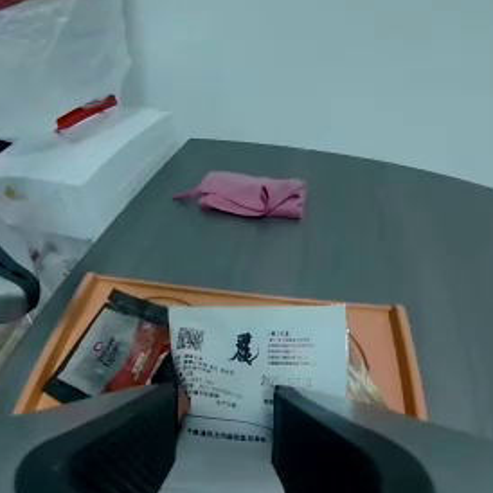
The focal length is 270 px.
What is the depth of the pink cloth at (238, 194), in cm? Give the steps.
True size ≈ 16.1 cm
Opposite edges: (192, 189), (303, 201)
Size in the image = √((303 − 192)² + (201 − 189)²) = 112 px
Distance from the camera = focal length × true size / size in the image = 270 × 16.1 / 112 = 38.8 cm
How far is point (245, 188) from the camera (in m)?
0.382
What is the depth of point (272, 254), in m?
0.324
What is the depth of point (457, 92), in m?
0.354
